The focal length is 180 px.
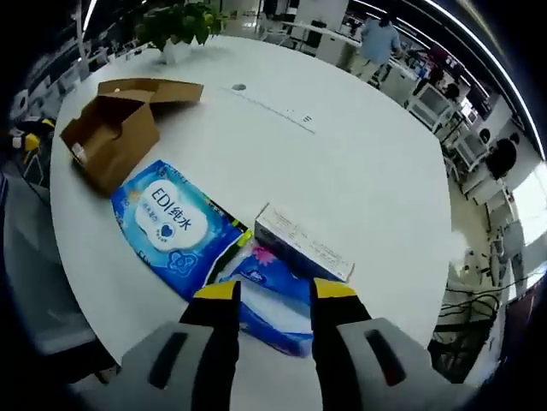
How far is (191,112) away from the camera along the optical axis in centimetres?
34.0

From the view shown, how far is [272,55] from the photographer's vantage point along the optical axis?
602 millimetres

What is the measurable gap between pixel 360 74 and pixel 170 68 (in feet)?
7.966

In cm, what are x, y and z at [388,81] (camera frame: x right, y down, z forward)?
(164.5, -173.3, 176.8)

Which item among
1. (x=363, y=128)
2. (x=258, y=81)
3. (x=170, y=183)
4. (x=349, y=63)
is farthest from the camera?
(x=349, y=63)

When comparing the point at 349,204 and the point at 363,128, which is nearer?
the point at 349,204

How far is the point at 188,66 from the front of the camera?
1.573 ft

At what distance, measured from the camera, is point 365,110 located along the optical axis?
466 mm

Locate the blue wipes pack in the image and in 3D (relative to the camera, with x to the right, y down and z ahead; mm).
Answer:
(175, 227), at (-114, 29, 185)

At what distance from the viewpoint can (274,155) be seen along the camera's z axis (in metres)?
0.309

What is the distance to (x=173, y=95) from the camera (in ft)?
0.851

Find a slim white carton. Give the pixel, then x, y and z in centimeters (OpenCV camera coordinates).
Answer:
[303,244], at (3.0, 4.2, 17.6)

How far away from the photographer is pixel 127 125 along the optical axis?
0.198 meters

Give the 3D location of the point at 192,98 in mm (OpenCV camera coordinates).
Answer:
(-180, -228, 321)

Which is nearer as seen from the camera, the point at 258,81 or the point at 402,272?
the point at 402,272

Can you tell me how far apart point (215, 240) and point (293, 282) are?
0.094 metres

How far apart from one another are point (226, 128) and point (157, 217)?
0.219 meters

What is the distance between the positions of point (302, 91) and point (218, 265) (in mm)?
493

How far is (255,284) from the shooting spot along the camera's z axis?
15.8 centimetres
